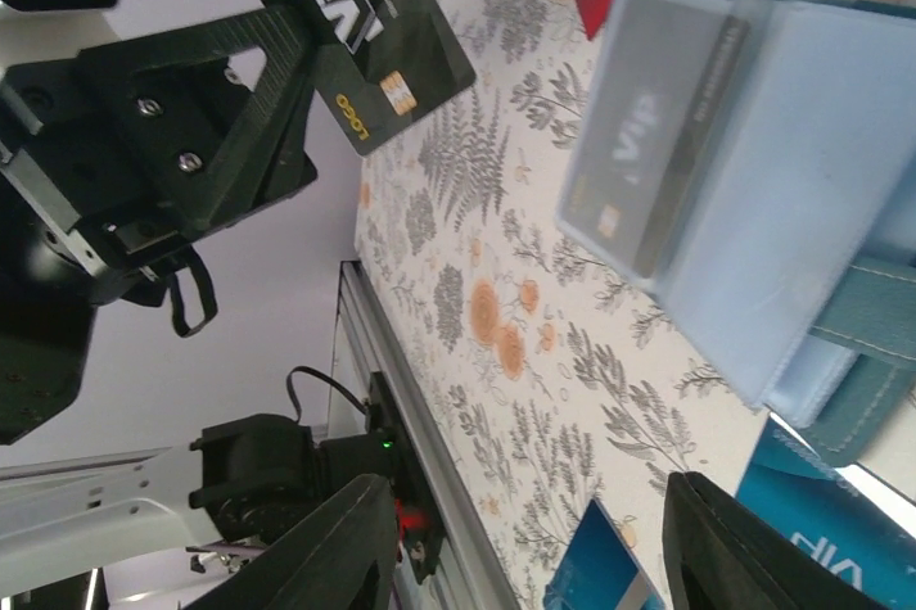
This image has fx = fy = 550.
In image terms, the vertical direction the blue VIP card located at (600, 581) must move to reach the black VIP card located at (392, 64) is up.
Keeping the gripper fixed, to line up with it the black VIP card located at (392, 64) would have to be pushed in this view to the right.
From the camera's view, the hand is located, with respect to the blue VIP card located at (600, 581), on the left.
